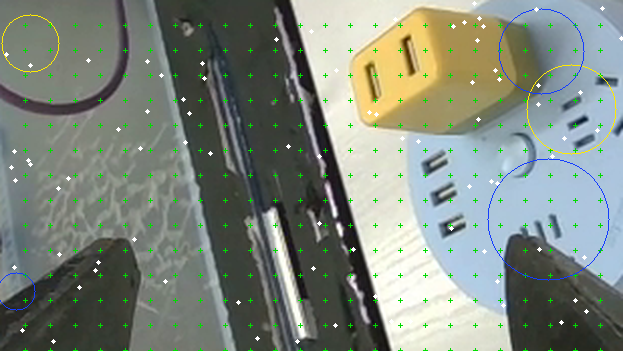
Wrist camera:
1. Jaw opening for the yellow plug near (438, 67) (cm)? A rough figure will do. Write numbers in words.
six centimetres
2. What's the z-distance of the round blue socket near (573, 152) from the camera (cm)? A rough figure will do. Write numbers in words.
twenty-seven centimetres
